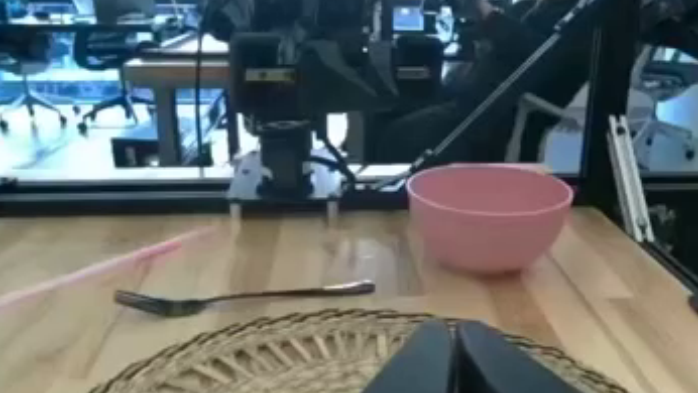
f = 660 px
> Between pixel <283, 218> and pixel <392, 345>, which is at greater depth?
pixel <283, 218>
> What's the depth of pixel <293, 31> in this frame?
589 mm
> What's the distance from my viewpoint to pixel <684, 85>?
3755 mm
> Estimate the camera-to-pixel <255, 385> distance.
421 mm
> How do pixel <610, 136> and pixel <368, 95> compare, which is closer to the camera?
pixel <368, 95>
